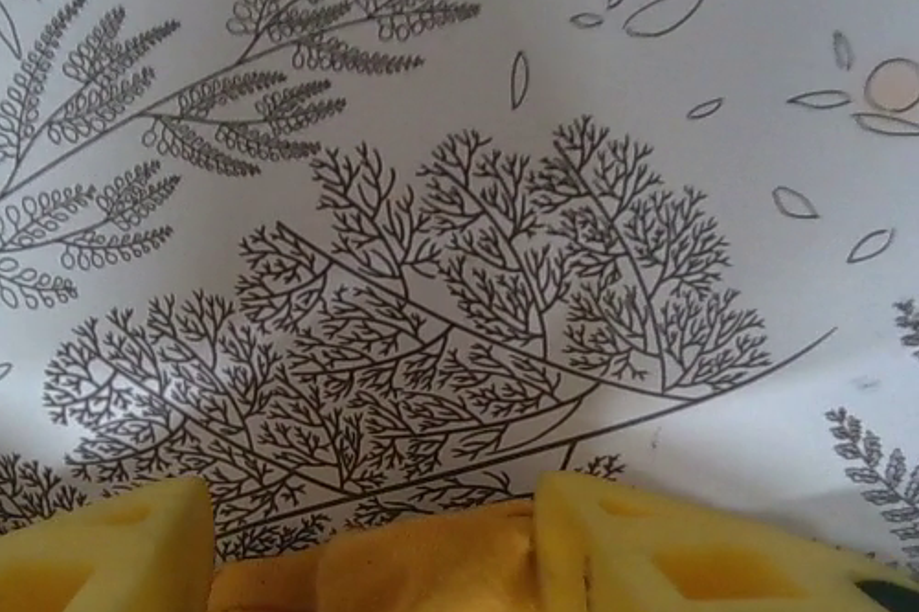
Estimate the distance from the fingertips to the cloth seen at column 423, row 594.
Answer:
I estimate 1.2 cm.
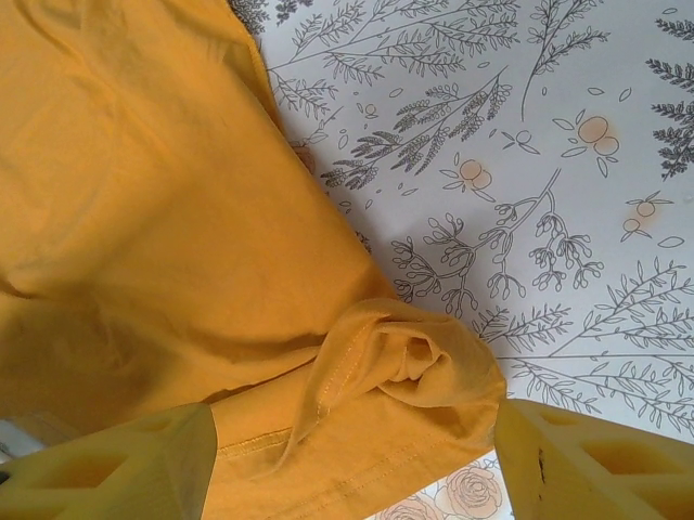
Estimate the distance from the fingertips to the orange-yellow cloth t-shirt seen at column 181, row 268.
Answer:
I estimate 21.5 cm.
